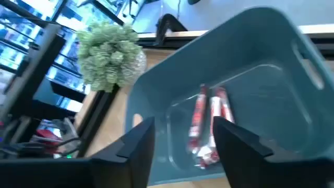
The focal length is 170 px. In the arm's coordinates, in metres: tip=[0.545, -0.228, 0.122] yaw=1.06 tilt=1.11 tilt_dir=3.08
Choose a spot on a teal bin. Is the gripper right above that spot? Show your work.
Teal bin: at (250, 47)
Where the gripper would land: (251, 155)
Gap right in the picture ≈ 0.040 m
Gap up in the picture ≈ 0.112 m
Picture right, in the arm's axes = (cos(yaw), sin(yaw)) = (cos(1.06), sin(1.06)) = (0.489, 0.872)
Picture up, in the arm's axes = (-sin(yaw), cos(yaw)) = (-0.872, 0.489)
Move = gap right × picture right + gap up × picture up = 0.040 × (0.489, 0.872) + 0.112 × (-0.872, 0.489) = (-0.078, 0.090) m
Goal = tip + move = (0.545, -0.228) + (-0.078, 0.090) = (0.467, -0.138) m
Length of the move = √((-0.078)² + 0.090²) = 0.119 m
Lined up (within 0.02 m)? 0.119 ≥ 0.02, so no
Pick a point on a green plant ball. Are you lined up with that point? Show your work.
Green plant ball: at (107, 63)
Where the gripper would land: (251, 155)
Gap right in the picture ≈ -0.170 m
Gap up in the picture ≈ 0.165 m
Picture right, in the arm's axes = (cos(yaw), sin(yaw)) = (cos(1.06), sin(1.06)) = (0.489, 0.872)
Picture up, in the arm's axes = (-sin(yaw), cos(yaw)) = (-0.872, 0.489)
Move = gap right × picture right + gap up × picture up = -0.170 × (0.489, 0.872) + 0.165 × (-0.872, 0.489) = (-0.227, -0.068) m
Goal = tip + move = (0.545, -0.228) + (-0.227, -0.068) = (0.318, -0.296) m
Length of the move = √((-0.227)² + (-0.068)²) = 0.237 m
Lined up (within 0.02 m)? 0.237 ≥ 0.02, so no
